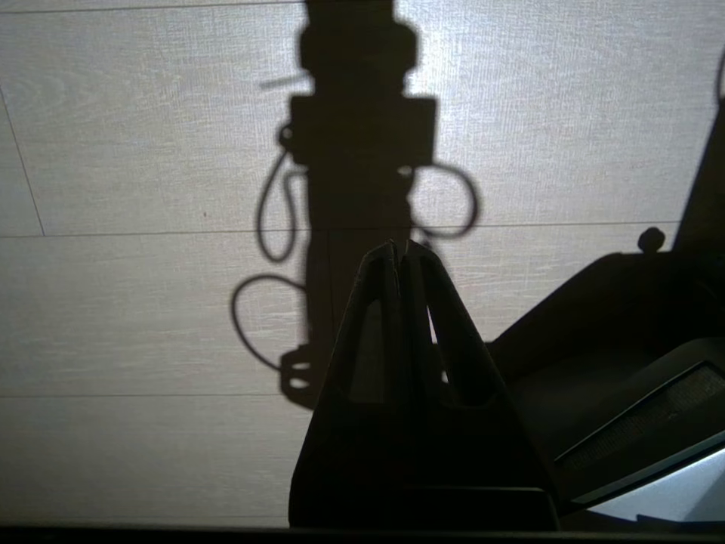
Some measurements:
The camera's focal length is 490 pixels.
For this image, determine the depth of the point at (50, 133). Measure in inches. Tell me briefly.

Looks like 17.6 inches.

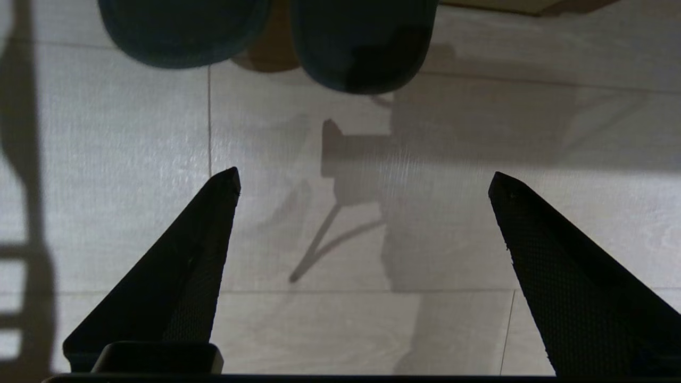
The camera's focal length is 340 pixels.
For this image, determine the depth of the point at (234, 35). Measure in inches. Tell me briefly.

Looks like 6.0 inches.

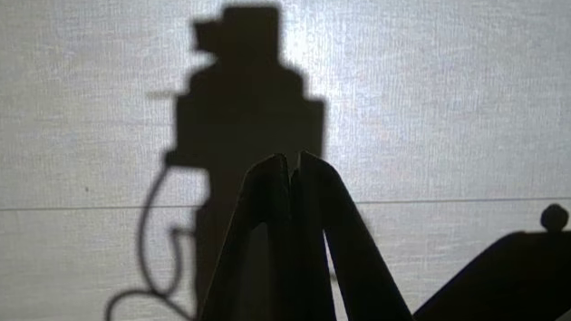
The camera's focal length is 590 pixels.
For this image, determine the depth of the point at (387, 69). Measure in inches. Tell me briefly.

Looks like 21.2 inches.

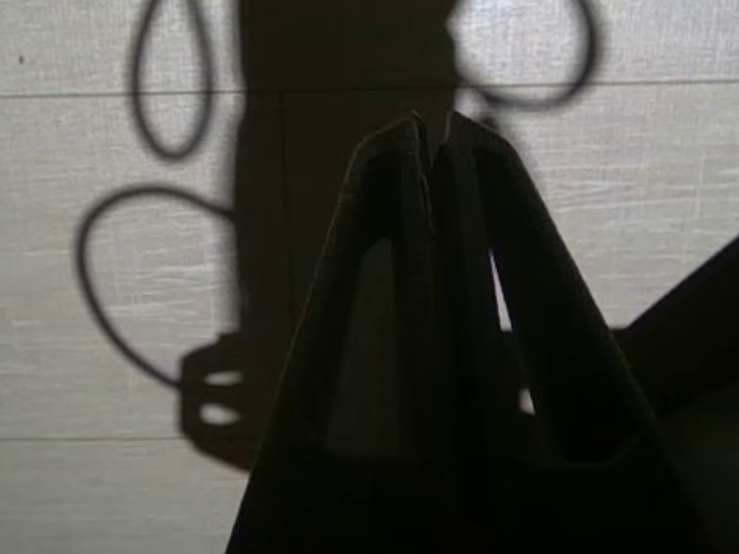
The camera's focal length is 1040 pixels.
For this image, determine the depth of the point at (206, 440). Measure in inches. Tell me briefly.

Looks like 22.4 inches.

